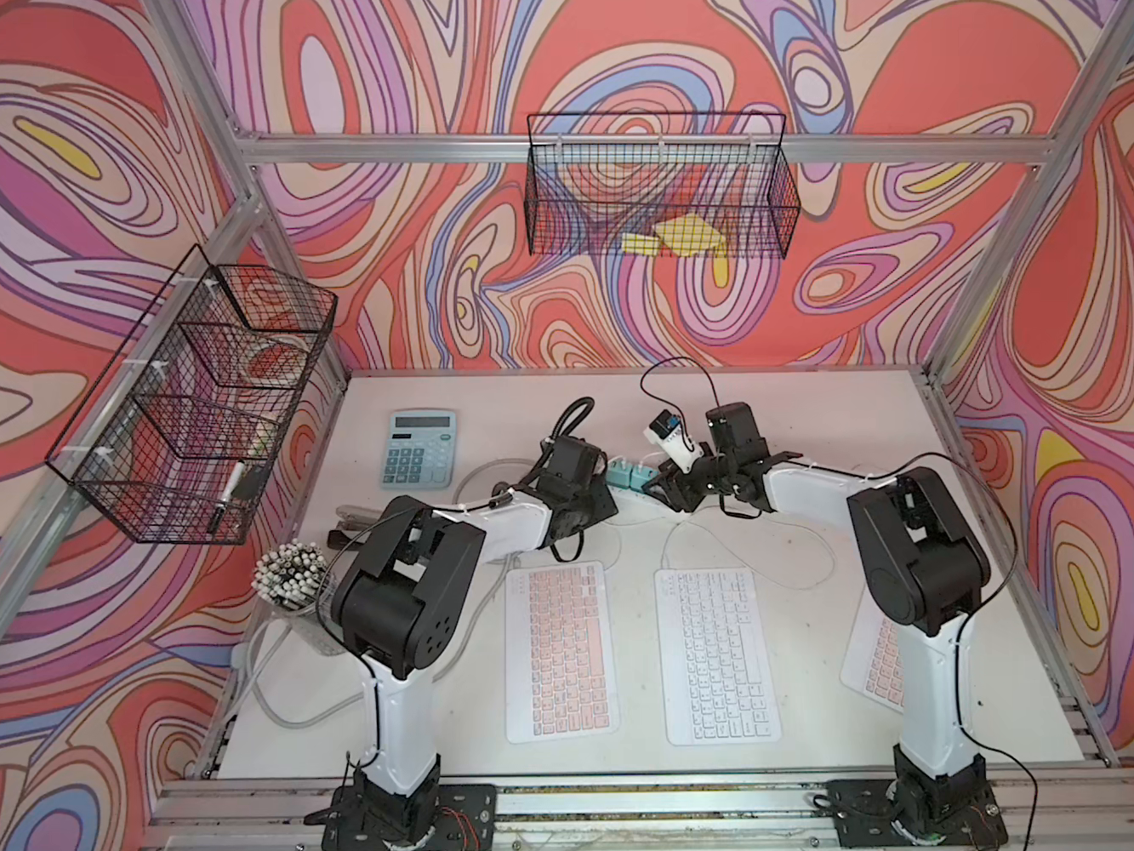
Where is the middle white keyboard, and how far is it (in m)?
(717, 670), 0.864 m
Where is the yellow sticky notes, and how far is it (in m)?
(690, 232), 0.926 m
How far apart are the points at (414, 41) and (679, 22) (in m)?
0.35
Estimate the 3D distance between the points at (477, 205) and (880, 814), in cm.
102.0
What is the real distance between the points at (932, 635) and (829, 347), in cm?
77.1
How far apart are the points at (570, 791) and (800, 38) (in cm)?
102.6
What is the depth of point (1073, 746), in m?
0.81
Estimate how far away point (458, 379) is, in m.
1.25
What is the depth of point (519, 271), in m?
1.10
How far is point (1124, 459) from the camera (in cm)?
80.9
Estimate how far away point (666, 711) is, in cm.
82.5
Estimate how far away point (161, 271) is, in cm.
76.8
